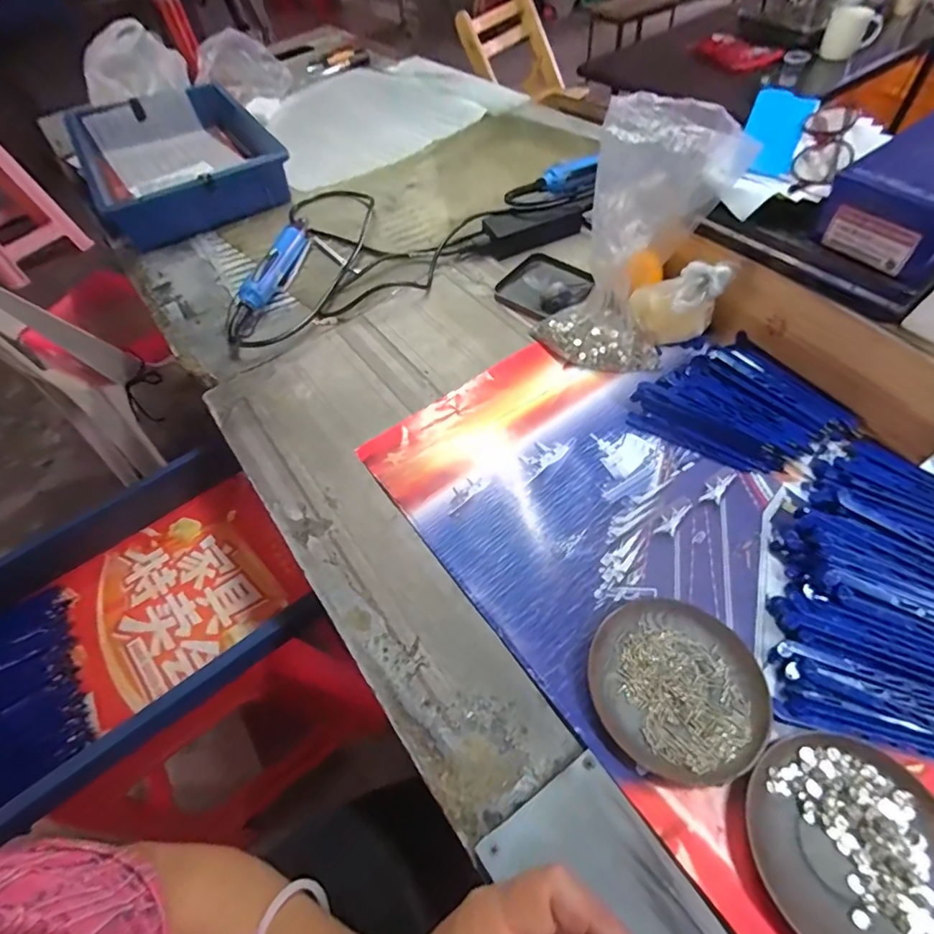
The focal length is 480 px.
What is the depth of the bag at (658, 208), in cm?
48.4
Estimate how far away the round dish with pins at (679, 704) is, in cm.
34.1
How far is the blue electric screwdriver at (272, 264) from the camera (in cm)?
67.8
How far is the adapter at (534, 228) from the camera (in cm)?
66.0
